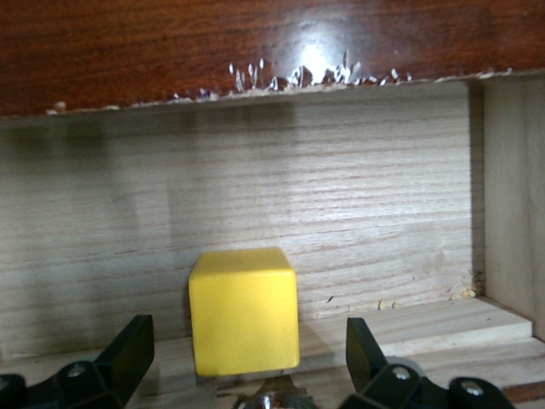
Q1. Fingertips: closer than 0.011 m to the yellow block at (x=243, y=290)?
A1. No

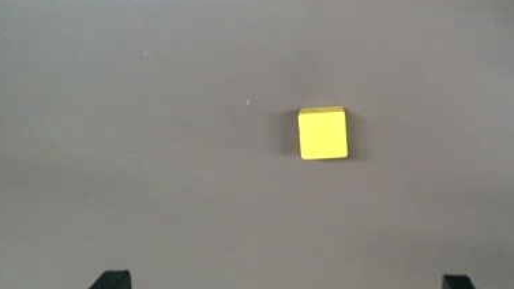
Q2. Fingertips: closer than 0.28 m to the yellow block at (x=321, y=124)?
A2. No

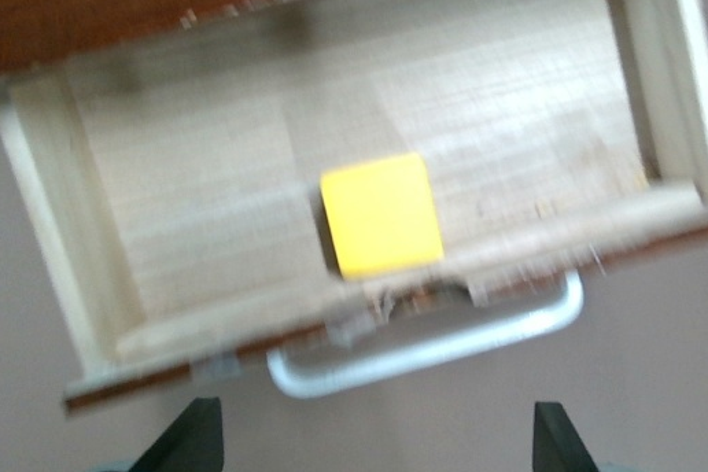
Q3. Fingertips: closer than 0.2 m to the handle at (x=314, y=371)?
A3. Yes

